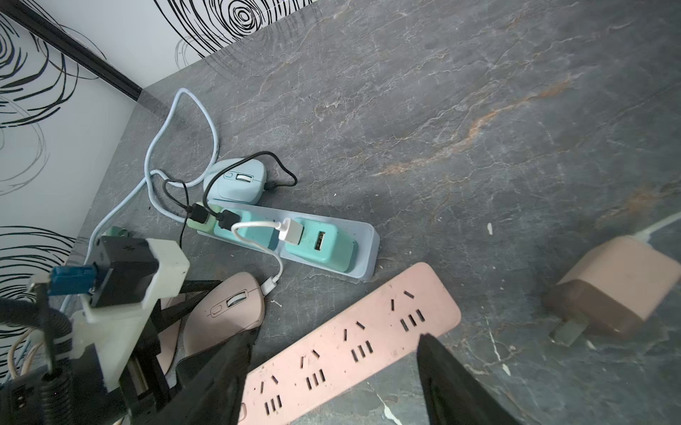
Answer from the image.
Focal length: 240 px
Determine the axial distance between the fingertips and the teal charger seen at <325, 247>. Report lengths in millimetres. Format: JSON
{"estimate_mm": 71}
